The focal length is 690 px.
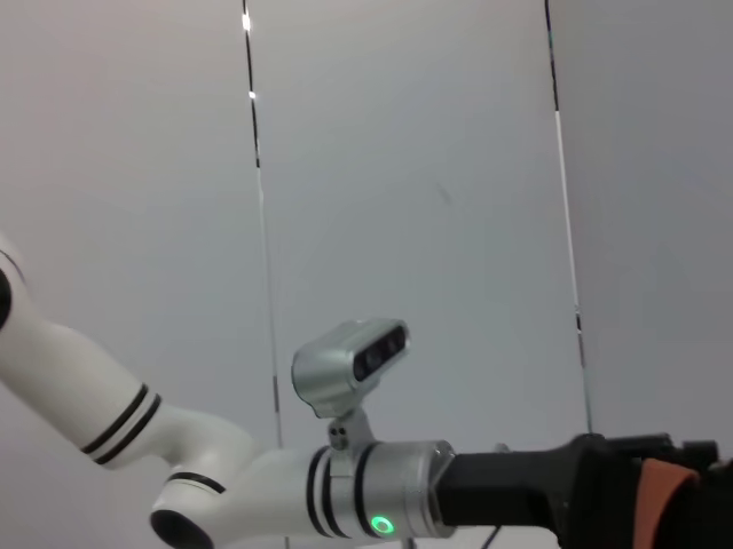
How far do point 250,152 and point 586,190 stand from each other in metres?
0.422

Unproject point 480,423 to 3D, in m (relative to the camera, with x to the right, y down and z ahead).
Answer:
(0.135, 0.187, 0.882)

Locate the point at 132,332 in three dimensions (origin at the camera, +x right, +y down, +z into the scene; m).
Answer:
(-0.277, 0.064, 0.798)

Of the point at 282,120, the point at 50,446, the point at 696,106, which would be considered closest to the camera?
the point at 696,106

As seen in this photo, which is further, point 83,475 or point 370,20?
point 370,20

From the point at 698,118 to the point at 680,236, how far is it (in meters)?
0.118

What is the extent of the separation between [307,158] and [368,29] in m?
0.189

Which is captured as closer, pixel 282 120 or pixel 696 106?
pixel 696 106

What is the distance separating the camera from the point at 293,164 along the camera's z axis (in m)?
0.859

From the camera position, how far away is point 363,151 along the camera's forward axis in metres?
0.878

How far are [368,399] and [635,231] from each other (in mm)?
370

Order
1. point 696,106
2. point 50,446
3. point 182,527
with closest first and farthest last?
point 182,527 < point 696,106 < point 50,446

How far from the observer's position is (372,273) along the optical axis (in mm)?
867

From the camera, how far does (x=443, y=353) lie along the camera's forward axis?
878 millimetres

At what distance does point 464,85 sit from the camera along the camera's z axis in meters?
0.913

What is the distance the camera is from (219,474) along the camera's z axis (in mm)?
480

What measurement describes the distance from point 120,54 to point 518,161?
0.509 metres

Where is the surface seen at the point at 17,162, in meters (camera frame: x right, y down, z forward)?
(-0.401, -0.128, 0.787)

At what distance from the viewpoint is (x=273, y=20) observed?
2.851 feet

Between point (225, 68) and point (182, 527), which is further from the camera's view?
point (225, 68)

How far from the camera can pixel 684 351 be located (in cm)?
72.5

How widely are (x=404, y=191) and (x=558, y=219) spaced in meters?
0.211

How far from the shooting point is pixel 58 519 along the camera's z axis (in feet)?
2.517
